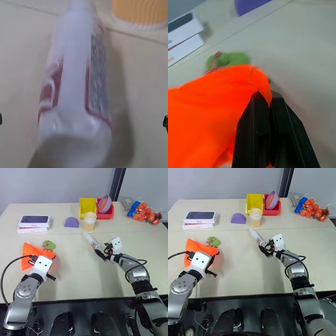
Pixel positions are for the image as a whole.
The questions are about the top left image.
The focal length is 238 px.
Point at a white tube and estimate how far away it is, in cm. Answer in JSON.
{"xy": [77, 94], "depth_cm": 11.1}
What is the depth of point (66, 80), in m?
0.119
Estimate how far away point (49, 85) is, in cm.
12.2
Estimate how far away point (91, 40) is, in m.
0.144
